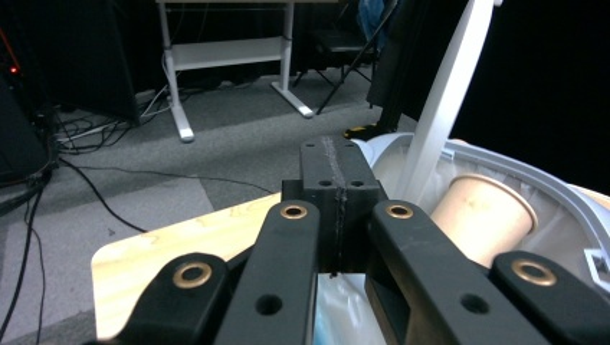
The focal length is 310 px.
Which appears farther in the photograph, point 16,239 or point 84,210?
point 84,210

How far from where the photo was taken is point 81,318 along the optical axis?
0.948 meters

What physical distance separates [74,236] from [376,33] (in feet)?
6.049

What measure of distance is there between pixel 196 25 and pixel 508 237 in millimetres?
2089

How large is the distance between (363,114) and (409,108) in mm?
494

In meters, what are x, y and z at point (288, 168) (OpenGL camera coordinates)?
(-0.079, 0.015, -1.625)

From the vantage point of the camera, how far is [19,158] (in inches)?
48.47

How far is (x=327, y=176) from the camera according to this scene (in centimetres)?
9.6

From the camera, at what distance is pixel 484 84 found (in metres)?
1.329

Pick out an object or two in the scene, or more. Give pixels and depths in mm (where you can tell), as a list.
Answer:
- lid (445, 101)
- cup (481, 216): 243 mm

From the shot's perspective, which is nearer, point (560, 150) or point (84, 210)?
point (560, 150)

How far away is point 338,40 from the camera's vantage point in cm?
200.1

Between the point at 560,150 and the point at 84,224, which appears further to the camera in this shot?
the point at 84,224

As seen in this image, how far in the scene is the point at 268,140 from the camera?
1808 mm

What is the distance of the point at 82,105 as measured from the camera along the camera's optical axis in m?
1.615

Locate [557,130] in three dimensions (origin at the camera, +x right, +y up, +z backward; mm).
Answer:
(906, 149, -1101)

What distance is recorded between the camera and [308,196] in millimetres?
90

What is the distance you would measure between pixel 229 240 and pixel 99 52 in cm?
138.2
